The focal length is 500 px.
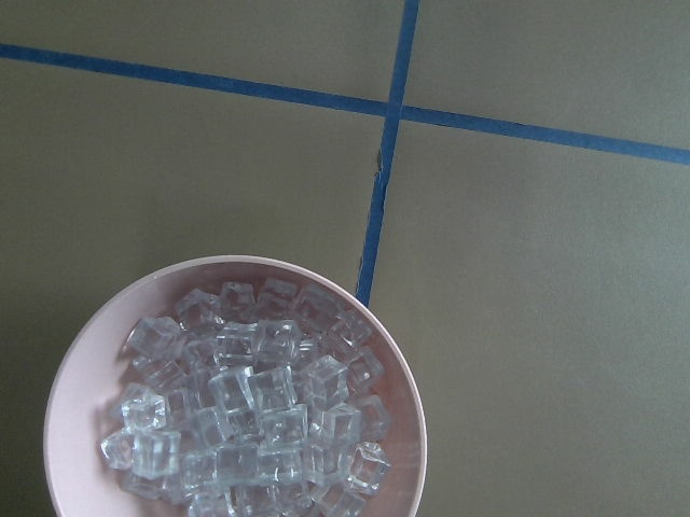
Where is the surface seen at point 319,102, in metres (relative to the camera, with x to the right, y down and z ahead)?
(-0.019, -0.110, 0.356)

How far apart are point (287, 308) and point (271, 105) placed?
151 millimetres

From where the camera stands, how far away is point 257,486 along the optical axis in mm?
302

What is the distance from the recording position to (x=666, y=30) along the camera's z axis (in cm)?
35.0

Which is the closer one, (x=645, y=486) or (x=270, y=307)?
(x=270, y=307)

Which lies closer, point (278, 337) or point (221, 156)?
point (278, 337)

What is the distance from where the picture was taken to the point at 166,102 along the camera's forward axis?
0.36 meters

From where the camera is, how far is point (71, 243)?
360 mm

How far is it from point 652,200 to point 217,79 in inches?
12.62

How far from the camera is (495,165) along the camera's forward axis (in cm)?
35.3

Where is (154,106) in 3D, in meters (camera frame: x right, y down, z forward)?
(-0.138, -0.109, 0.359)

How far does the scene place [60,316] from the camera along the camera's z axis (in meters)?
0.36

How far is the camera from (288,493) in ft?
1.00

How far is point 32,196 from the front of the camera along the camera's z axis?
1.184 ft

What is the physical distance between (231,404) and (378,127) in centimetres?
21.1

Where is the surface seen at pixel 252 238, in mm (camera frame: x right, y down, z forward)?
(-67, -13, 358)

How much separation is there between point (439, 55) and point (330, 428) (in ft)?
0.86

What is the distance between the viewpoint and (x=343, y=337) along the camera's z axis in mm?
289

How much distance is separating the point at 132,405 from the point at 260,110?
0.21 meters

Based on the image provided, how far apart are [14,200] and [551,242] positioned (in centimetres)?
38.7

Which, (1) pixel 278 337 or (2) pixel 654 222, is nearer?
(1) pixel 278 337
